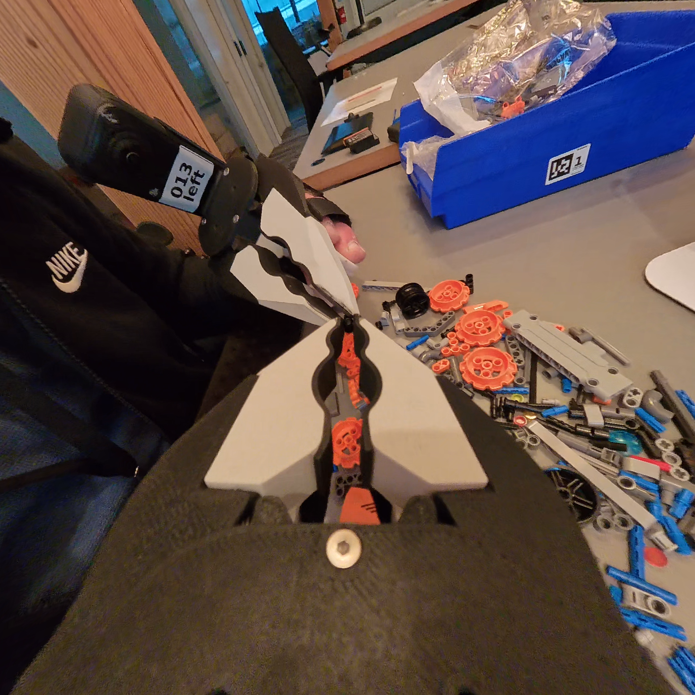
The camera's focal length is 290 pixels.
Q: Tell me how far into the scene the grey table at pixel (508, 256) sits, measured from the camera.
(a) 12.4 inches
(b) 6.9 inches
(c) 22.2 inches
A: a
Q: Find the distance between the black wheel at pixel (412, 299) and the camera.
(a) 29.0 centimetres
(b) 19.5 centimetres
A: a
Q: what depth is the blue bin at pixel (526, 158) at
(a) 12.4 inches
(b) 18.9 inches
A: a
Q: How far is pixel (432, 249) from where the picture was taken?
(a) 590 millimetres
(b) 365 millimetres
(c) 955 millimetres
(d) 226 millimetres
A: b
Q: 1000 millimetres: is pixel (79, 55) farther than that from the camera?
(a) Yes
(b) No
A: b
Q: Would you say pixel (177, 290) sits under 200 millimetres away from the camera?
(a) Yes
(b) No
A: b
